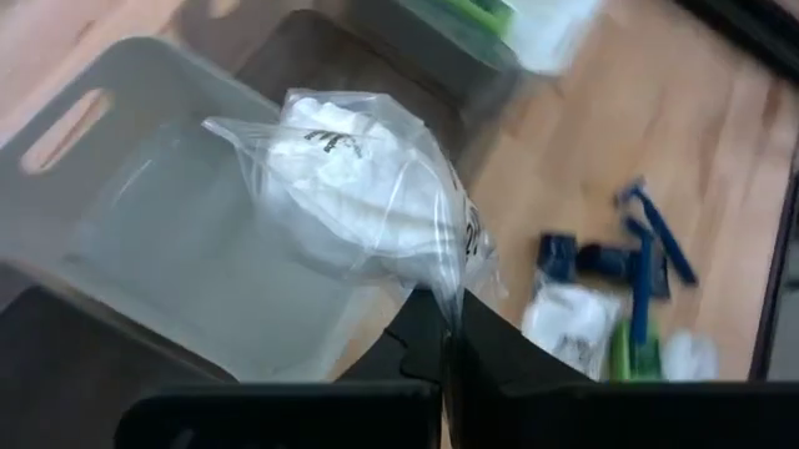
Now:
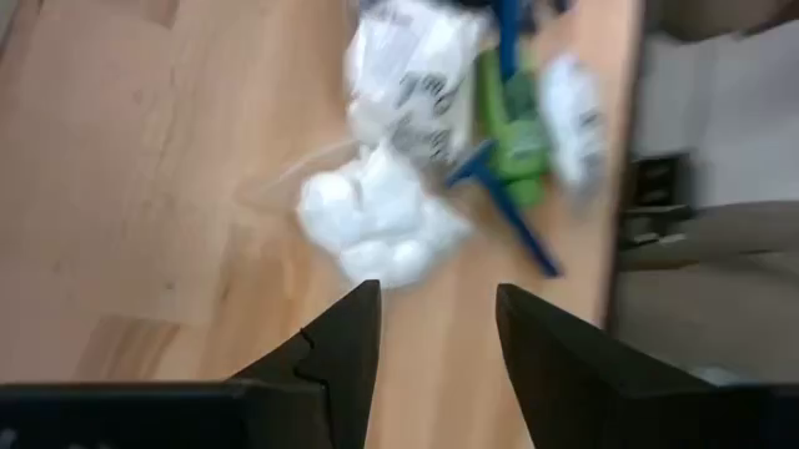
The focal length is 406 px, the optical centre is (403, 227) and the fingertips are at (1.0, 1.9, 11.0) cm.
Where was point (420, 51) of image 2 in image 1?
[574, 321]
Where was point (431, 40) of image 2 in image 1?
[582, 314]
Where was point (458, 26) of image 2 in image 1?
[604, 305]
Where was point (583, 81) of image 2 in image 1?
[701, 358]
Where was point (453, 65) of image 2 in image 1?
[596, 331]
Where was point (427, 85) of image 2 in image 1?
[575, 341]
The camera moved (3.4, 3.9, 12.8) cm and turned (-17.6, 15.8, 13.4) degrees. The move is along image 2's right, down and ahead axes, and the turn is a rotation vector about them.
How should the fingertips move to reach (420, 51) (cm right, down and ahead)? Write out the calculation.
In image 1: (574, 321)
Lens distortion: small
Without the rotation = (574, 321) rotated by (17.6, -15.8, -13.4) degrees = (454, 167)
Shift in y = 167 - 51 = 116 px
Pixels from centre = 167 - 227 = -60 px
Depth = (focal length * move down - pixels from centre * move ahead) / shift = (406 * 3.9 - (-60) * 12.8) / 116 = (1583.4 - (-768)) / 116 = 2351.4 / 116 = 20.3 cm
Right of the camera = (x - centre x) * depth / focal length = (420 - 403) * 20.3 / 406 = 0.9 cm
Down from the camera = (y - centre y) * depth / focal length = (51 - 227) * 20.3 / 406 = -8.8 cm
Offset = (right, down, depth) - fingertips = (0.9, -8.8, 20.3) - (1.0, 1.9, 11.0) = (-0.1, -10.7, 9.3) cm
Between the fingers? no
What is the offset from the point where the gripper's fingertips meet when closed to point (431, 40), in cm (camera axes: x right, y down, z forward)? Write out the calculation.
In image 1: (582, 314)
Lens distortion: small
Without the rotation = (582, 314) rotated by (17.6, -15.8, -13.4) degrees = (459, 159)
Shift in y = 159 - 40 = 119 px
Pixels from centre = 159 - 227 = -68 px
Depth = (focal length * move down - pixels from centre * move ahead) / shift = (406 * 3.9 - (-68) * 12.8) / 119 = (1583.4 - (-870.4)) / 119 = 2453.8 / 119 = 20.6 cm
Right of the camera = (x - centre x) * depth / focal length = (431 - 403) * 20.6 / 406 = 1.4 cm
Down from the camera = (y - centre y) * depth / focal length = (40 - 227) * 20.6 / 406 = -9.5 cm
Offset = (right, down, depth) - fingertips = (1.4, -9.5, 20.6) - (1.0, 1.9, 11.0) = (0.4, -11.4, 9.6) cm
Between the fingers? no
